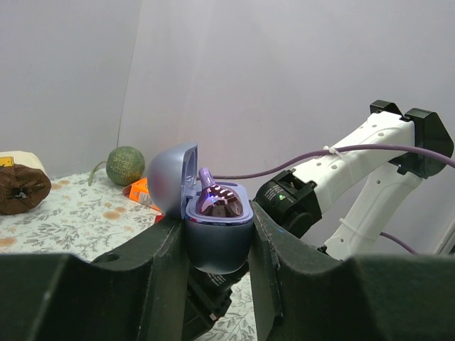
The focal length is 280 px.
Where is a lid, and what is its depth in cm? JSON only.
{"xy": [173, 170], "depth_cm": 9.9}
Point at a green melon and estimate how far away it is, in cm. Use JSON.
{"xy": [125, 163], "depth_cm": 82.0}
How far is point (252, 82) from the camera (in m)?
0.791
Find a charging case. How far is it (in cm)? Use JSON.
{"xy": [217, 241], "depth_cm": 10.1}
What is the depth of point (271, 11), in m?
0.736
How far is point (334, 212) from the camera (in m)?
0.786
